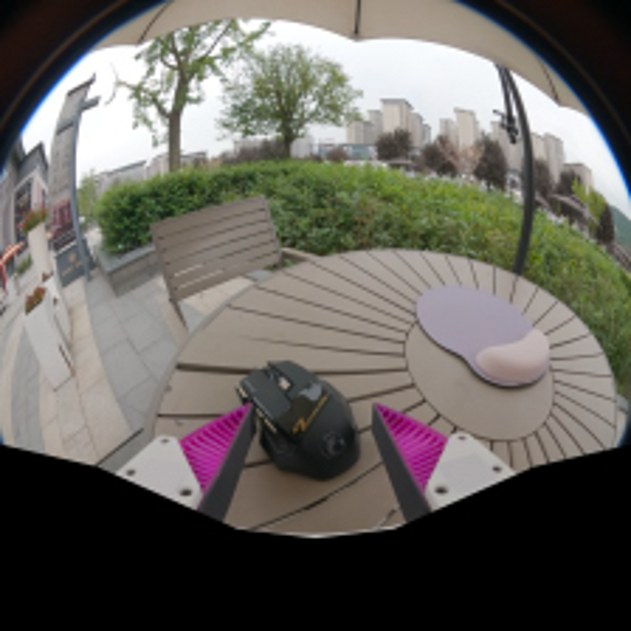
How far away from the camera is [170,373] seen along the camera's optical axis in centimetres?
25.9

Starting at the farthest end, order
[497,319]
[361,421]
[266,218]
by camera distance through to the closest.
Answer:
1. [266,218]
2. [497,319]
3. [361,421]

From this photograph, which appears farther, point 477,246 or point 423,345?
point 477,246

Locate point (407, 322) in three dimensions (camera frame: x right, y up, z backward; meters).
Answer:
(0.129, -0.011, -0.333)

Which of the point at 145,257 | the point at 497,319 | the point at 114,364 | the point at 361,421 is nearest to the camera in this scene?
the point at 361,421

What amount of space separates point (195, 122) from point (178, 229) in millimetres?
4758

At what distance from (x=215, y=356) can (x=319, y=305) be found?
172mm

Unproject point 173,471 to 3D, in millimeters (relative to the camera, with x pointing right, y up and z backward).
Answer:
(-57, -63, -70)

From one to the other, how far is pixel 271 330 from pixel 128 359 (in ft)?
5.378

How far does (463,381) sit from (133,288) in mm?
3034

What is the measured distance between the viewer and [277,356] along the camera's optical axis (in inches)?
11.21

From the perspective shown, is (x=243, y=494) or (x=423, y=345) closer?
(x=243, y=494)

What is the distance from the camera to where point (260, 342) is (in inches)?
12.13

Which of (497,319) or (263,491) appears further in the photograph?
(497,319)

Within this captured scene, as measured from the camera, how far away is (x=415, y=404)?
21.7 centimetres

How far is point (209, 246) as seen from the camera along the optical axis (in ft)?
2.676

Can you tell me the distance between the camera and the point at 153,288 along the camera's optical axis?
221.5 centimetres

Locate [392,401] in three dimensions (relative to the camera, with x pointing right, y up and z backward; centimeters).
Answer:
(7.5, -8.5, -22.3)

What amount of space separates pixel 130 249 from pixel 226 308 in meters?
2.941

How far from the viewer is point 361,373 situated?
0.857 ft

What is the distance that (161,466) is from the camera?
71 mm

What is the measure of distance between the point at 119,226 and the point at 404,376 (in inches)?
123.81

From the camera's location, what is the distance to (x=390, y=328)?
12.71 inches
